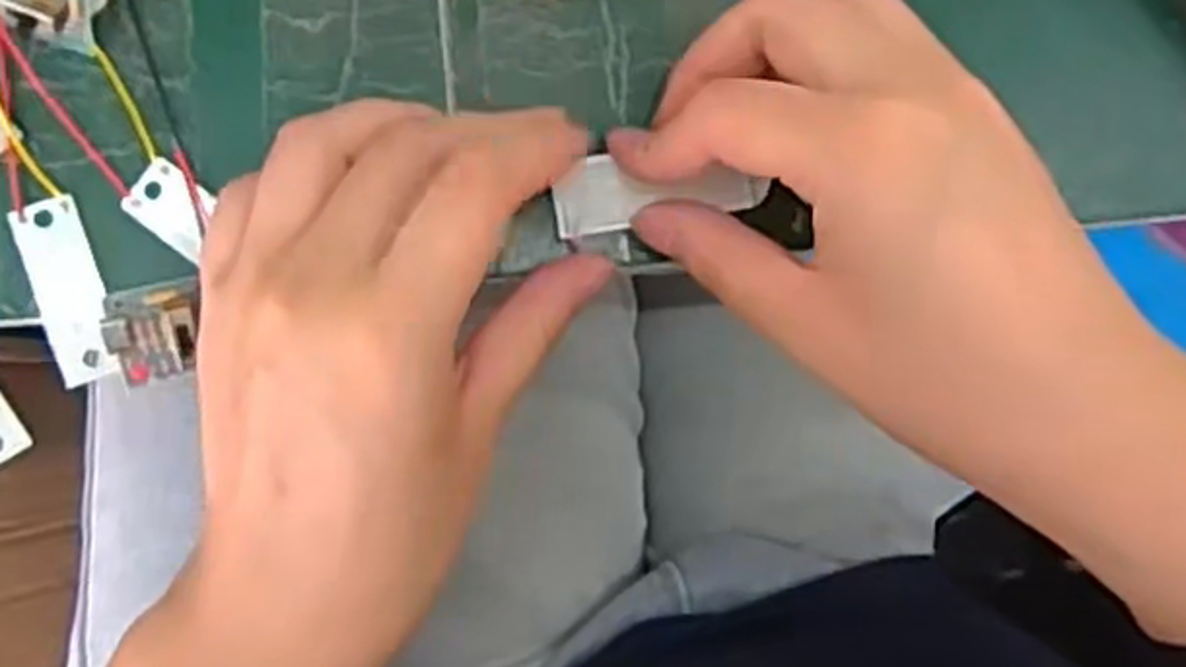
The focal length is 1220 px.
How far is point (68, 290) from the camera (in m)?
0.298
